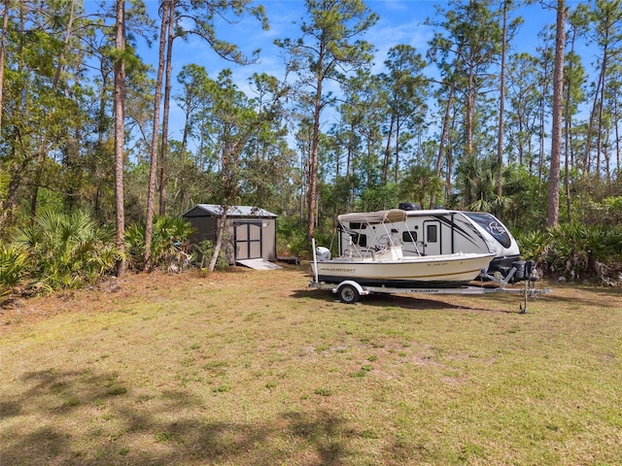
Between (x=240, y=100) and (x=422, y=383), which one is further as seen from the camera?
(x=240, y=100)

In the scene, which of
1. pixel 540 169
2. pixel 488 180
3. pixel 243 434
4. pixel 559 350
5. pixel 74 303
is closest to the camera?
pixel 243 434

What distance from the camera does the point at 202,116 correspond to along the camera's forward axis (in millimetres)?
35781

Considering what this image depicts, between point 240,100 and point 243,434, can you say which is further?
point 240,100

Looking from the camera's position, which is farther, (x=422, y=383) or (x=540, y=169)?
(x=540, y=169)

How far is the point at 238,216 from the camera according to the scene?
16.8m

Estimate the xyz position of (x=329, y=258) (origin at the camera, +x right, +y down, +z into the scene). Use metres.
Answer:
(0.53, 0.72, 10.44)

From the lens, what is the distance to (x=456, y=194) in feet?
66.4

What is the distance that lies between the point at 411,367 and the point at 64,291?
885 cm

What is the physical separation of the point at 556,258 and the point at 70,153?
1956cm

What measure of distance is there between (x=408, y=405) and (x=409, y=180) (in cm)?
1833

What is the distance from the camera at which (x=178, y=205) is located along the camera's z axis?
3189cm

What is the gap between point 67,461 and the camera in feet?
10.2

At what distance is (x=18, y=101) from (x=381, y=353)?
1528cm

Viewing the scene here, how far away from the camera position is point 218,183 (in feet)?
47.8

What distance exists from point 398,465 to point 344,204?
29019mm

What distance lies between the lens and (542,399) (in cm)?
401

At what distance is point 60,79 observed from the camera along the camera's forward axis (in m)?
16.9

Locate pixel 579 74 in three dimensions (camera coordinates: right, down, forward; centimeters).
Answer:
(1811, -1071, 2519)

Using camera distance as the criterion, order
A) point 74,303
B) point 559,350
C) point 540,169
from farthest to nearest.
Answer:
1. point 540,169
2. point 74,303
3. point 559,350

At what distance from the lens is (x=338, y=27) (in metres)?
19.7

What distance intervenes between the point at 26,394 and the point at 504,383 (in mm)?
5649

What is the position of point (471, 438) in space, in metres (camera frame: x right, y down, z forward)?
(1.43, 1.83, 3.33)
